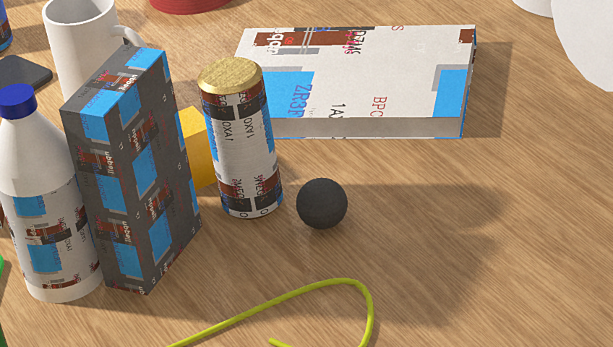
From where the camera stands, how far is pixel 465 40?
1450mm

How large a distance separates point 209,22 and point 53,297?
0.434 m

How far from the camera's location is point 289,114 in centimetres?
138.8

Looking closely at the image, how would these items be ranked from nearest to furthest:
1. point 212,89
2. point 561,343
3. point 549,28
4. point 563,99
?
1. point 561,343
2. point 212,89
3. point 563,99
4. point 549,28

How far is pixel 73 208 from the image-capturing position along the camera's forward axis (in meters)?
1.215

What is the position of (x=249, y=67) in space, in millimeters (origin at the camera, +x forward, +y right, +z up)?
(1252, -46, 85)

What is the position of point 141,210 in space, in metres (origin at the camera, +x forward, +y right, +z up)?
(1.216, -0.129, -0.029)

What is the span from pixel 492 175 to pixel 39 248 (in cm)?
38.4

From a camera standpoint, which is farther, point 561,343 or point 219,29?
point 219,29

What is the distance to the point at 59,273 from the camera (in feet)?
4.056

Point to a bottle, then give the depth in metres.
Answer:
(44,202), 1.196 metres

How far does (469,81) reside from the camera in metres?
1.436

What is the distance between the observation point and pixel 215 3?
1.603 metres

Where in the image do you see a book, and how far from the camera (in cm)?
(365,80), 141.7 cm

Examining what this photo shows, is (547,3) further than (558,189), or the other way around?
(547,3)

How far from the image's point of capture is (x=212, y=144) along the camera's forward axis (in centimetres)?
127.6

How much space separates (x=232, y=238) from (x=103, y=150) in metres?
0.172

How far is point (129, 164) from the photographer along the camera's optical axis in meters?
1.189

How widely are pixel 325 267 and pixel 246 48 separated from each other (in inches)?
12.56
